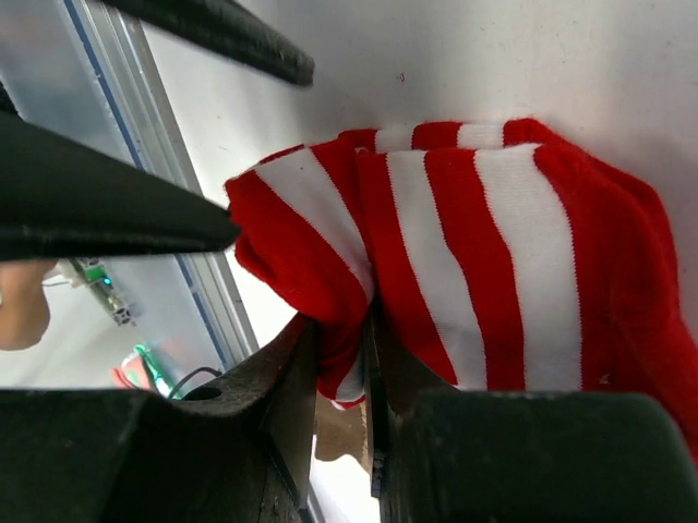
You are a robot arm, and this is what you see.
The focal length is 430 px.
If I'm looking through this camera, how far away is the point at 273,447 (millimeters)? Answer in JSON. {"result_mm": 68}
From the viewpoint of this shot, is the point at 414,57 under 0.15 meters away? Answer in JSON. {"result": true}
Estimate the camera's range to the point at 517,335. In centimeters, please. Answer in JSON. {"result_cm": 10.0}
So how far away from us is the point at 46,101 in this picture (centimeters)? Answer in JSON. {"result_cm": 42.0}
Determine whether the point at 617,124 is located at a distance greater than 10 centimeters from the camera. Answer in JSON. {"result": false}
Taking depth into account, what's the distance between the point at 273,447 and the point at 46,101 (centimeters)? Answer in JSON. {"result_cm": 49.6}
